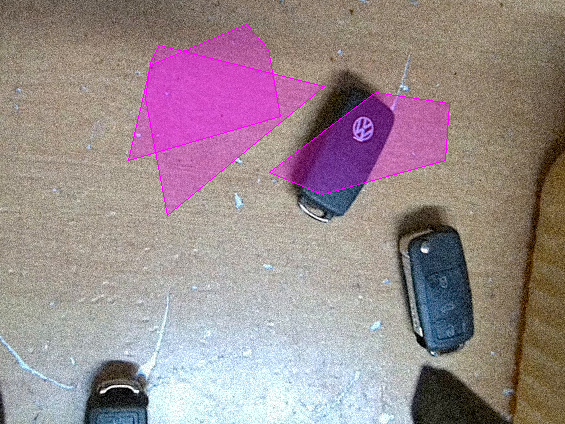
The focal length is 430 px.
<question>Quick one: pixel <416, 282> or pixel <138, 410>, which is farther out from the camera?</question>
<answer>Pixel <416, 282></answer>
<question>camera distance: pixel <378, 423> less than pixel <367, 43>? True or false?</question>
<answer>False</answer>
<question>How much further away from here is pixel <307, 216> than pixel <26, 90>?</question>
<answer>5.9 centimeters</answer>
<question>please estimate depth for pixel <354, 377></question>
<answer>27.6 centimeters</answer>
